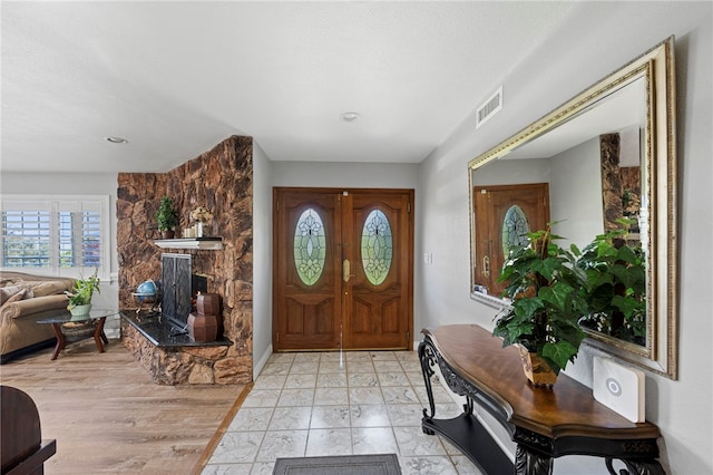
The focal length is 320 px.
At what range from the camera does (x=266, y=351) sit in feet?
12.4

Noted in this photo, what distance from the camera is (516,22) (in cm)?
151

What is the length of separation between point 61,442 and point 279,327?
83.6 inches

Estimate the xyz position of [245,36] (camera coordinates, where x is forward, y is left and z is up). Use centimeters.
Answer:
(159, 54, 98)

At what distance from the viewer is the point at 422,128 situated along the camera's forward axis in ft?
9.50

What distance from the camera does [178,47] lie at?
1.67 metres

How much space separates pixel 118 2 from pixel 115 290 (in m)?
4.50

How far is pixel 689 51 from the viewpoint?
960mm

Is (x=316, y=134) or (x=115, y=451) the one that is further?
(x=316, y=134)

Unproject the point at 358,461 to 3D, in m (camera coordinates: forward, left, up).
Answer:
(2.04, -0.01, -1.40)

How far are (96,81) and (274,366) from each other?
296cm

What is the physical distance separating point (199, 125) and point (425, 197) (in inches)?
97.6

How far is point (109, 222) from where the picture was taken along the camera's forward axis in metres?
4.67

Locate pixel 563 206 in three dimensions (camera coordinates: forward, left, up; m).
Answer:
(1.50, -0.95, 0.14)

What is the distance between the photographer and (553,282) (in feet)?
4.25

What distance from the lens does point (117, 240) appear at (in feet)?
15.2

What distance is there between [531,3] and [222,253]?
9.91ft

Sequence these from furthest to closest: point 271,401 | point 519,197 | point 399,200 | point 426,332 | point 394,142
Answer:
1. point 399,200
2. point 394,142
3. point 271,401
4. point 426,332
5. point 519,197

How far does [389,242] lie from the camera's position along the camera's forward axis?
418 centimetres

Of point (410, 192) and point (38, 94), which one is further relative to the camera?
point (410, 192)

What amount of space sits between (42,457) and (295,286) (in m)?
3.33

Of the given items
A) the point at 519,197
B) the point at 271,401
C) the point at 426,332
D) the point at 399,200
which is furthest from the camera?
the point at 399,200

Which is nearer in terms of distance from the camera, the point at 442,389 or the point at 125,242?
the point at 442,389
